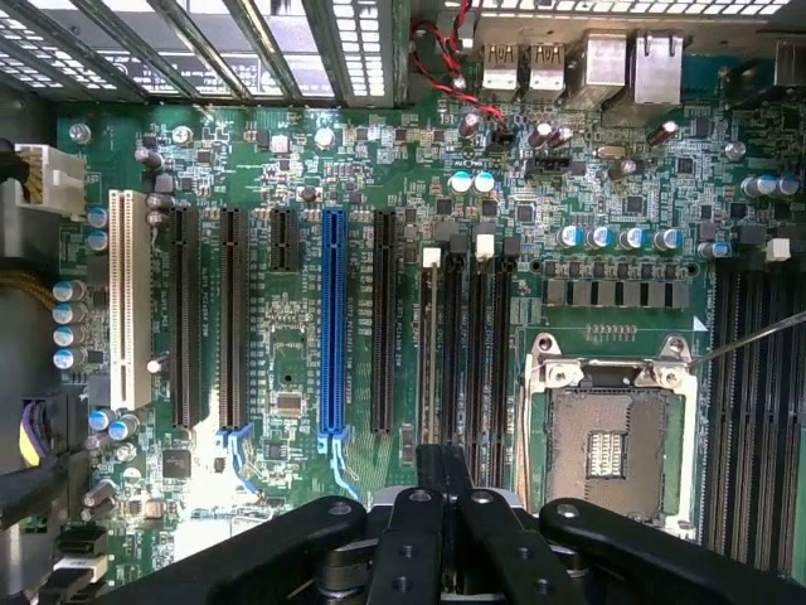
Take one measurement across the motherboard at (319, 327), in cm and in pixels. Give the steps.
True size ~ 27.0 cm
Opposite edges: (67, 347), (714, 298)
Apparent size = sqrt((714 - 67)**2 + (347 - 298)**2) = 649 px
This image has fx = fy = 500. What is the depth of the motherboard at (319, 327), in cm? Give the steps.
Distance = focal length * true size / apparent size = 500 * 27.0 / 649 = 20.8 cm
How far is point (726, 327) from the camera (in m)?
0.21
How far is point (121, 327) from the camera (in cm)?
19.2
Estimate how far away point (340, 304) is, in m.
0.20
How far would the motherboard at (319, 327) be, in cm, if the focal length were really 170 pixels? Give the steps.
Distance = focal length * true size / apparent size = 170 * 27.0 / 649 = 7.1 cm
